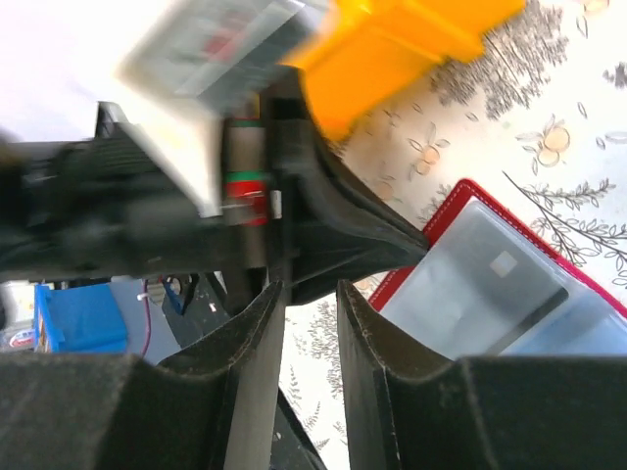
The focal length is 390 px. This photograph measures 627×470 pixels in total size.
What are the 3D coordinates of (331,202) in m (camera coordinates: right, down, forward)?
(0.006, -0.013, 0.141)

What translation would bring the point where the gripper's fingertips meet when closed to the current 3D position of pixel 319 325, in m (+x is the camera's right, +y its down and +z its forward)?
(0.006, 0.045, 0.137)

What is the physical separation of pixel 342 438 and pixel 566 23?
27.6 cm

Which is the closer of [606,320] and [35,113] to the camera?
[606,320]

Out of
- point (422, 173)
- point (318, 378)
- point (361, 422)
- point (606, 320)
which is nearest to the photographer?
point (361, 422)

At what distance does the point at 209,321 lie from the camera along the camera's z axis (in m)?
0.425

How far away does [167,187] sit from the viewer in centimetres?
13.5

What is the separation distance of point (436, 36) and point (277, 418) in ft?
1.024

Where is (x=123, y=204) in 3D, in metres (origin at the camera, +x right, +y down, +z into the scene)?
(-0.067, -0.012, 0.135)

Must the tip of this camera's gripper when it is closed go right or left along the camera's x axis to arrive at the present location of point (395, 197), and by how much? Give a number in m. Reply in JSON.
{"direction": "right", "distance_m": 0.050}

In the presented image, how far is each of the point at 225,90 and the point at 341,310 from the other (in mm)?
76

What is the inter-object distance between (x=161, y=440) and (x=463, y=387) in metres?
0.031

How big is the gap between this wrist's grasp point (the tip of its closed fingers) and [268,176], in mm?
53

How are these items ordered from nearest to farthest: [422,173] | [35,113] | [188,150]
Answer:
1. [188,150]
2. [422,173]
3. [35,113]

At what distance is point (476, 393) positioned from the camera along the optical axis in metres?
0.032

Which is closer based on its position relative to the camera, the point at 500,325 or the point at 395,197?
the point at 500,325

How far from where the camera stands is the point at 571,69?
6.24 inches

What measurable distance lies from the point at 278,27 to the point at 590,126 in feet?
0.466

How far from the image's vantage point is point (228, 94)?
0.092 m

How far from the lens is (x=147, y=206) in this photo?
0.135 meters

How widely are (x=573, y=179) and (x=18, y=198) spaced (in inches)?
8.17

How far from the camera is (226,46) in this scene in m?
0.082

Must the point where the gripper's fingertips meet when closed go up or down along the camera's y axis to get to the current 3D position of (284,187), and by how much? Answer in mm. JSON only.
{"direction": "up", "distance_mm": 36}

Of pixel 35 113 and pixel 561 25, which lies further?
pixel 35 113

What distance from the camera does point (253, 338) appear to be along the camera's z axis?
88mm

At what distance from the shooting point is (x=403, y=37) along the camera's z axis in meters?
0.157

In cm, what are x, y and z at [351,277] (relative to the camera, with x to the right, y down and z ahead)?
(1.9, 2.0, 20.2)
